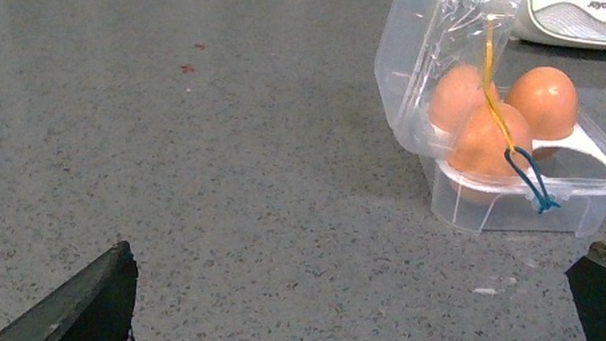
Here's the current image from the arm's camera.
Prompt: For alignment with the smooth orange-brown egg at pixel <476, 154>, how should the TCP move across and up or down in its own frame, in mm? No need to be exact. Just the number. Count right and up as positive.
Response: [75, -62]

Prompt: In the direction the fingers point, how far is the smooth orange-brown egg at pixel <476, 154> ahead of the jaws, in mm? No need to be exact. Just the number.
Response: 146

